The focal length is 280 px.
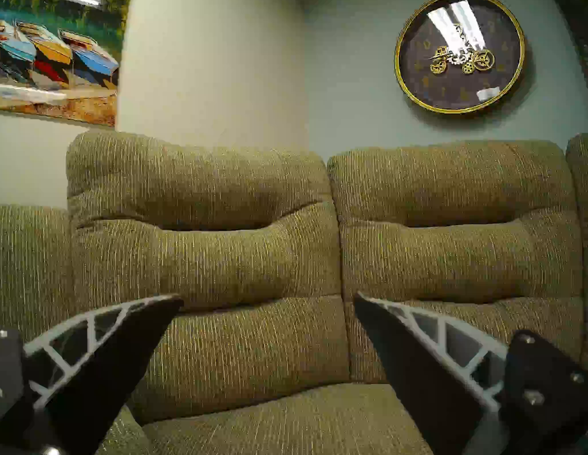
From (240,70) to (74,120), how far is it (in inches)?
33.99

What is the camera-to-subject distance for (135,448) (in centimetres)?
24.2

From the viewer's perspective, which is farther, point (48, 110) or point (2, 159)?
point (48, 110)

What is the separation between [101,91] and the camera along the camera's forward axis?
87.7 cm

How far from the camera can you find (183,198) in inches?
25.24

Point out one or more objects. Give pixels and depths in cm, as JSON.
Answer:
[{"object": "round clock", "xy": [458, 52], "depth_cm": 113.0}]

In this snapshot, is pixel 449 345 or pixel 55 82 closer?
pixel 449 345

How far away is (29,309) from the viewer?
0.457 meters

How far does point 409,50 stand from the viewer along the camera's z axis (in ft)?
4.195

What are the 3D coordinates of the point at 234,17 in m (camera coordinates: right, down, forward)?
(-0.304, -1.133, 1.348)

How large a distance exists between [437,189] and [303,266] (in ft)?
1.367

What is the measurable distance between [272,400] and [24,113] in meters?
1.113

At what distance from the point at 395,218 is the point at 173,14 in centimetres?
128.5

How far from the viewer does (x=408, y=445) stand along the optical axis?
0.390m

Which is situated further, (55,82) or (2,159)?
(55,82)

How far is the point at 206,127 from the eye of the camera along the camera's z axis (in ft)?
3.990

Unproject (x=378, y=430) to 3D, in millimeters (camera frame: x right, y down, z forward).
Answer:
(146, 340, 435)

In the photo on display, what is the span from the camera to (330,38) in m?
1.633
